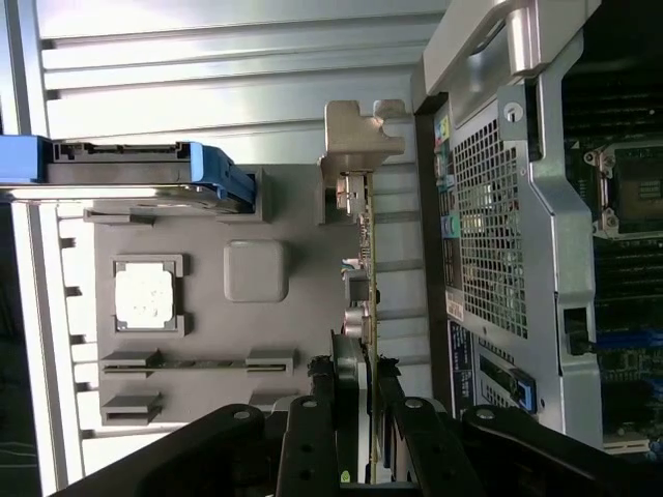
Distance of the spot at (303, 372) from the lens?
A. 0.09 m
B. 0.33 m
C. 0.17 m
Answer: B.
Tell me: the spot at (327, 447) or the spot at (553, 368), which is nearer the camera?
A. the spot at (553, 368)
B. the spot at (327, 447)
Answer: B.
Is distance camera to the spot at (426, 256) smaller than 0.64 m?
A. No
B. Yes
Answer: B.
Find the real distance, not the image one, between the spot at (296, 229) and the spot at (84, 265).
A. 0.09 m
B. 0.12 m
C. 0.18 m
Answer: C.
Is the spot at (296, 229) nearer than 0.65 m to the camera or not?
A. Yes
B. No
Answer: A.
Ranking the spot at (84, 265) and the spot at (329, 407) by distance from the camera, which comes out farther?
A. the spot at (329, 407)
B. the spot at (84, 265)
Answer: B.
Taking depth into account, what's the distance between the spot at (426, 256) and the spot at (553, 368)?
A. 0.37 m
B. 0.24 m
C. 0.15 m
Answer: C.
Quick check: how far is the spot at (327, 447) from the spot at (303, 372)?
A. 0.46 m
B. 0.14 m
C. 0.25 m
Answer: C.
